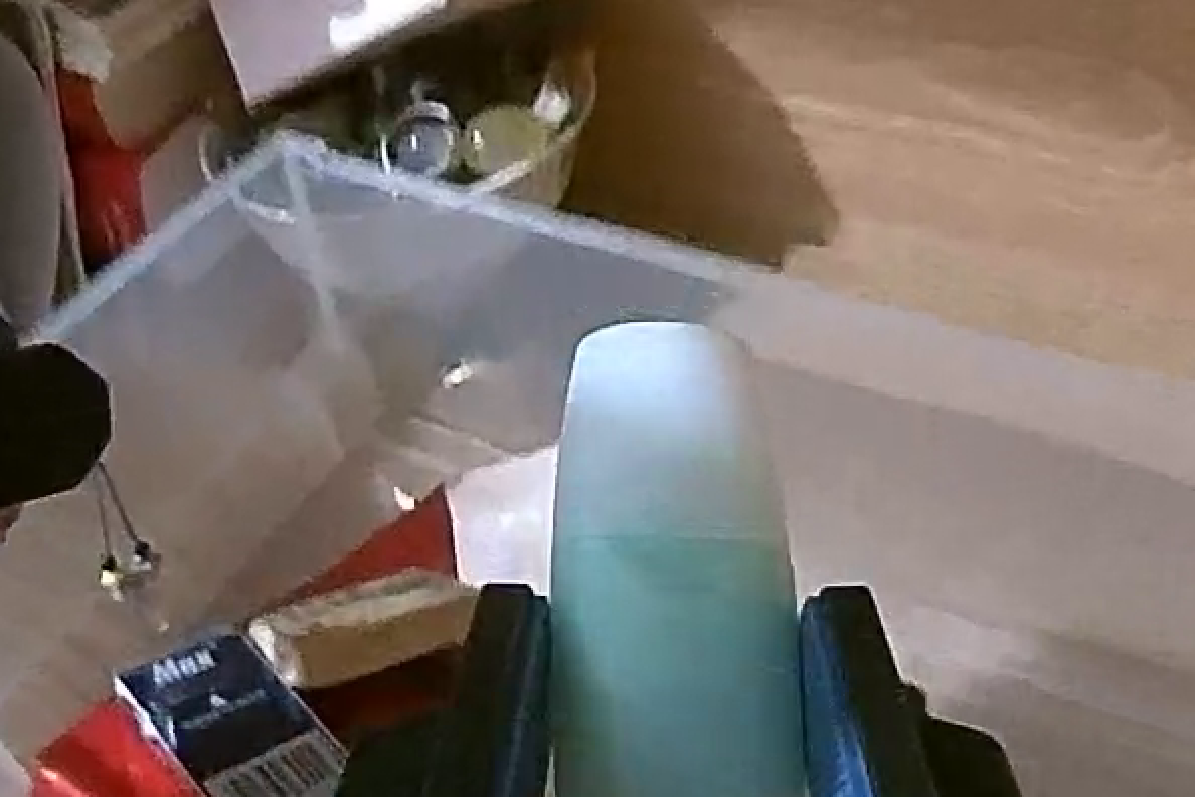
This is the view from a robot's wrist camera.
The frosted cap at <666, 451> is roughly 2.2 centimeters across.
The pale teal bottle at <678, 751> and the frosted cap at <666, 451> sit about 3.2 centimeters from each other.
